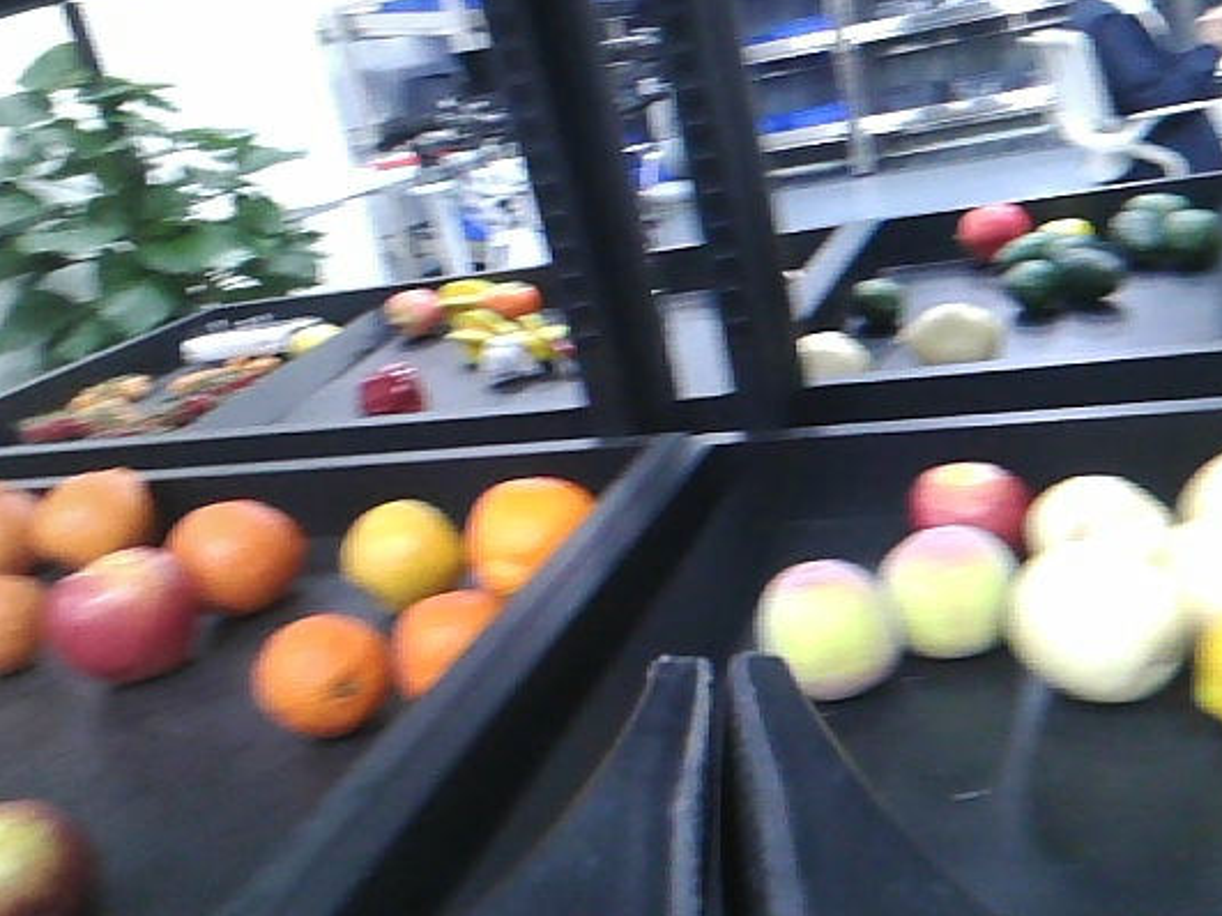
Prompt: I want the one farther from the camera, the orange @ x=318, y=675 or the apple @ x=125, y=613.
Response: The apple is further away.

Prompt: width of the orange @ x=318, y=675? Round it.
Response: 8 centimetres or so.

